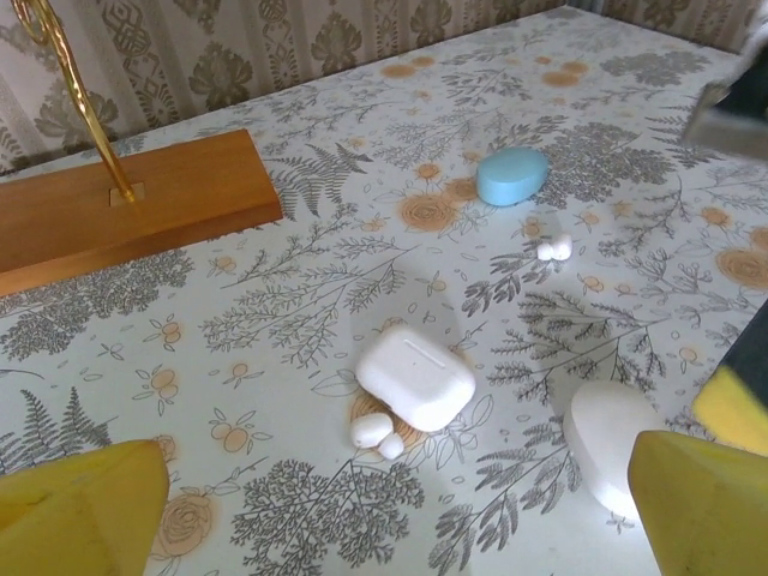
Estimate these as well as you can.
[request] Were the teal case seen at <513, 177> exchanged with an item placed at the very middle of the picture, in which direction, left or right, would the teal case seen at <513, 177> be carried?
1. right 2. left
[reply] 2.
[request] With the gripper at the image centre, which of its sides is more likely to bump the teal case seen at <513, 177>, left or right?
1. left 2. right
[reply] 2.
